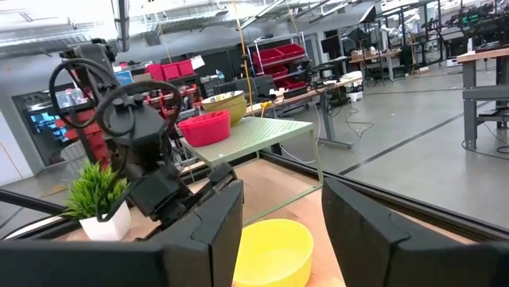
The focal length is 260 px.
Q1. In 3D, how far are the fingertips from the yellow bowl at pixel (273, 265)? No need to be exact.
A1. 28 cm in a straight line.

